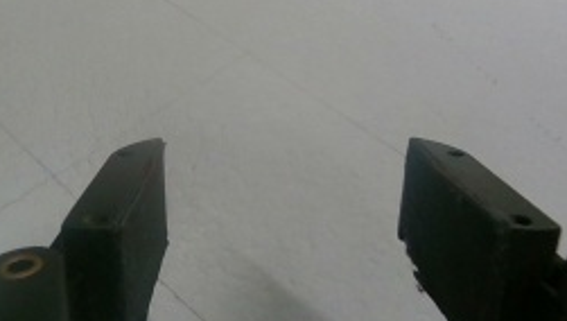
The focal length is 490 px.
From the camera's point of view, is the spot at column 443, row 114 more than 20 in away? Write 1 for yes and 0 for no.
0

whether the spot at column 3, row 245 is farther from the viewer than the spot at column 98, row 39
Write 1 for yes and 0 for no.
0

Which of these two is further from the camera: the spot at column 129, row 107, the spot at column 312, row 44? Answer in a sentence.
Out of the spot at column 129, row 107 and the spot at column 312, row 44, the one further from the camera is the spot at column 312, row 44.

